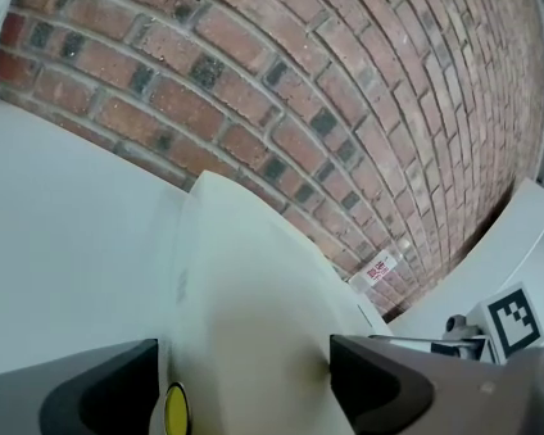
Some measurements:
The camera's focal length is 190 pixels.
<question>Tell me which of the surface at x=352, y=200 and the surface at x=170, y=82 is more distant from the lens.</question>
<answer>The surface at x=352, y=200.</answer>
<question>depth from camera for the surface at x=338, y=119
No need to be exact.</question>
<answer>Approx. 33cm.</answer>
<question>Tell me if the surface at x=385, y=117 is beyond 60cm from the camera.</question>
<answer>No.</answer>
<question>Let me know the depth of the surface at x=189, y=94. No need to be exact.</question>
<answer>Approx. 24cm.</answer>
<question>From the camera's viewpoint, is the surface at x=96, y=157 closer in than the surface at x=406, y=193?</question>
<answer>Yes.</answer>
